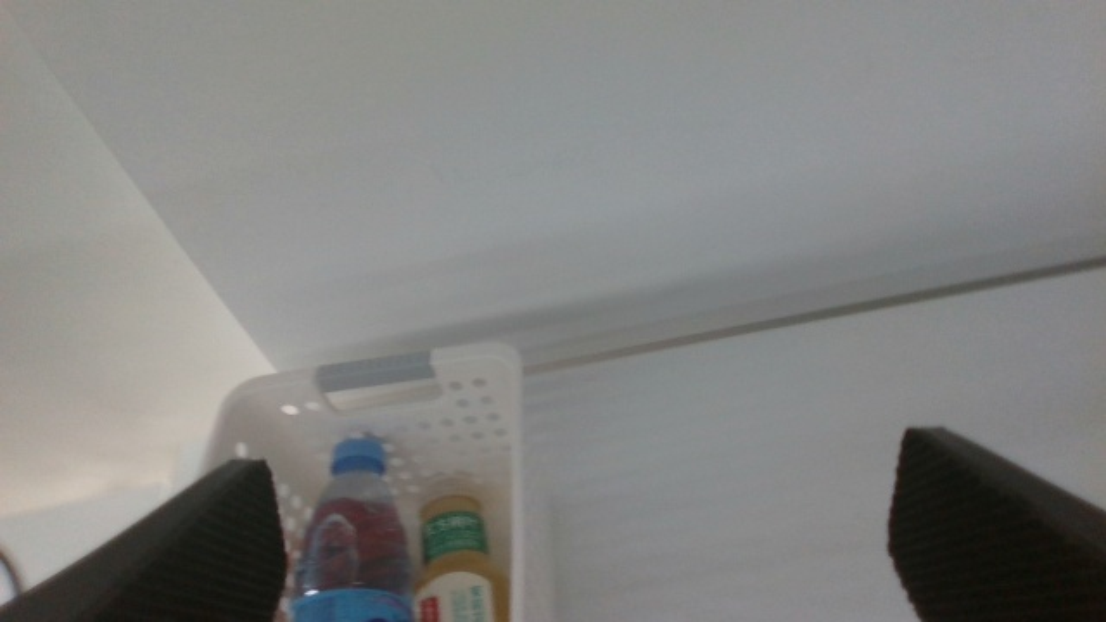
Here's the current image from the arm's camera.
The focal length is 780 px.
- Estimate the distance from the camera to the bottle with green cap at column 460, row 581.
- Around 45.0cm.
